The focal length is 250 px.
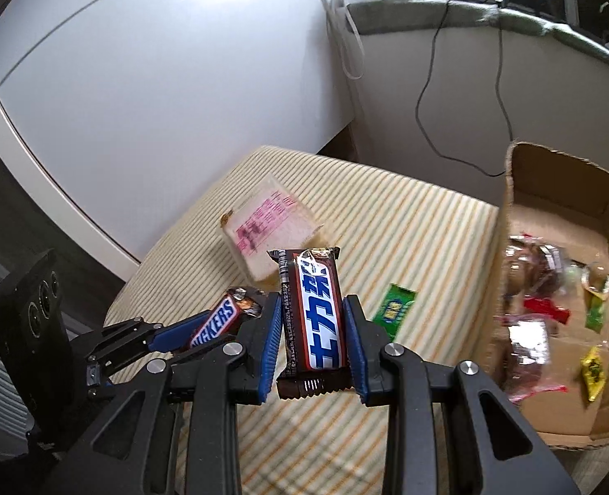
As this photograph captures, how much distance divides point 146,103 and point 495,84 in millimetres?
592

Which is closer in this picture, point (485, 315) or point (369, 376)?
point (369, 376)

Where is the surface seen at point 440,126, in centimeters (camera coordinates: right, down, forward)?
(29.9, -26.4, 45.4)

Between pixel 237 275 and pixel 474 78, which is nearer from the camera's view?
pixel 237 275

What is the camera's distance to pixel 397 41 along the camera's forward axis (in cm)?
36.1

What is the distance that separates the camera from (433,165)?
0.546 metres

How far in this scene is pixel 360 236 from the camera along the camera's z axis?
0.818ft

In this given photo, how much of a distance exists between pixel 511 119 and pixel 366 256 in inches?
17.26

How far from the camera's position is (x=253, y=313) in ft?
0.545

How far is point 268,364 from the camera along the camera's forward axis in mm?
79

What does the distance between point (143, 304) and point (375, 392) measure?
1.103ft

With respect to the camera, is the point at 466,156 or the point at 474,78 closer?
the point at 474,78

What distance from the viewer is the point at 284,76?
1.385ft

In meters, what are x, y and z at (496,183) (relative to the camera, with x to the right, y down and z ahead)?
(0.448, -0.145, 0.453)

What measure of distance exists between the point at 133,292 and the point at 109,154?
0.679ft

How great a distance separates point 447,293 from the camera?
7.39 inches

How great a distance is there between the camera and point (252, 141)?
445 mm
